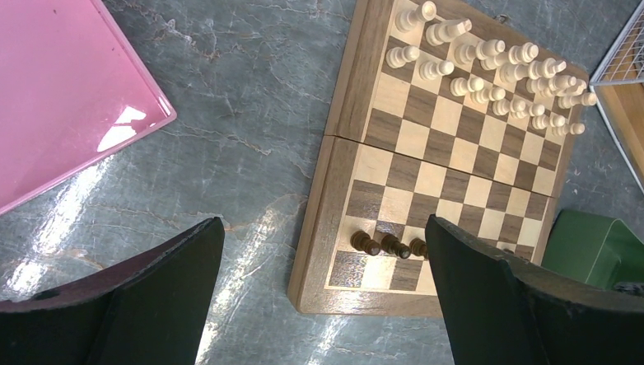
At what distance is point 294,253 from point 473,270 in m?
0.213

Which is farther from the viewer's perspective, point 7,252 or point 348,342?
point 348,342

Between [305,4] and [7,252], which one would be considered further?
[305,4]

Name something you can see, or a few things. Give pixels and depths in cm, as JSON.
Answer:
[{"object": "board", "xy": [324, 219], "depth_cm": 27.9}]

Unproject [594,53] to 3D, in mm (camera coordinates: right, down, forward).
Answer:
(333, -158, 422)

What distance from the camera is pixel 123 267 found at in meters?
0.093

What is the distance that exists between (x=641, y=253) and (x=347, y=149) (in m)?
0.445

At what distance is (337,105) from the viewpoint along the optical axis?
0.283m

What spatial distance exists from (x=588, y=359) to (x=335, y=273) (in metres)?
0.238

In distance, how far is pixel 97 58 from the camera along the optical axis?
22.3cm

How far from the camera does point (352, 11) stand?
0.290 metres

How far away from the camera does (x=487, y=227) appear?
0.354 metres

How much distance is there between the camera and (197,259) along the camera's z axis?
118 mm

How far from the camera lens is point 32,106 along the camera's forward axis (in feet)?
0.703

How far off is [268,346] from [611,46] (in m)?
0.520

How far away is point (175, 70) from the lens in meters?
0.245

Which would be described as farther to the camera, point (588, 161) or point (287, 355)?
point (588, 161)

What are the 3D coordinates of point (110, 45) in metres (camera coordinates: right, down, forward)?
(-0.134, -0.087, 0.225)
